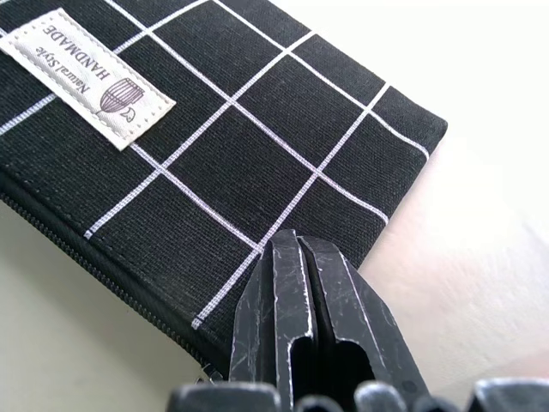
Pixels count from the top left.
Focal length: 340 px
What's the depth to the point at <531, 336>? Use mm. 113 millimeters
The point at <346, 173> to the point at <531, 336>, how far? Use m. 0.083 meters
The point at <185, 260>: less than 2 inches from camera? no
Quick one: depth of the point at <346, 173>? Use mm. 120 millimeters
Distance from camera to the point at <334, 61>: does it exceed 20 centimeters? no
